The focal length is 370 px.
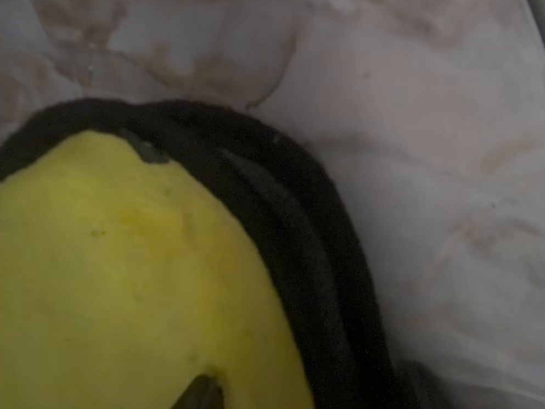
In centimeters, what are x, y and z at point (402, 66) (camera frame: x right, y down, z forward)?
(2.8, -2.8, 7.4)

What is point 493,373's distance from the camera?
8.3 cm

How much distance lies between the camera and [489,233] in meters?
0.076

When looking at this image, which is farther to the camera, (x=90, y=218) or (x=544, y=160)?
(x=90, y=218)

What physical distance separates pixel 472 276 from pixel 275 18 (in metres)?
0.070

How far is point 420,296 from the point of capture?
0.085 meters

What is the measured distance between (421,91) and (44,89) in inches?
4.07

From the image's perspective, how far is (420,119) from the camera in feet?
0.248

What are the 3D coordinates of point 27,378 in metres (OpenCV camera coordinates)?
(-0.071, 0.047, 0.121)

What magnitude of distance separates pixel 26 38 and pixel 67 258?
5.9cm

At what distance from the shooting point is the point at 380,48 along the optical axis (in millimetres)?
75

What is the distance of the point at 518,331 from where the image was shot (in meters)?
0.079

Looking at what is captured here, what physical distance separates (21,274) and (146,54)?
6.7 centimetres

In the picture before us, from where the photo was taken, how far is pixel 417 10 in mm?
71

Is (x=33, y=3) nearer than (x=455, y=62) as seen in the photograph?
No

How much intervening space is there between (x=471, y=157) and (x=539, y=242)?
2.2 centimetres

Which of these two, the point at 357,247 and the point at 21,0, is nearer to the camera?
the point at 357,247

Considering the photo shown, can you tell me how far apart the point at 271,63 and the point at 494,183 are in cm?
5.5

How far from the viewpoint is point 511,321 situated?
0.079m

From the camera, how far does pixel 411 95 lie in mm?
75

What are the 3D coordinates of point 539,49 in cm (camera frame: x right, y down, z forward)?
(5.2, -2.8, 6.5)
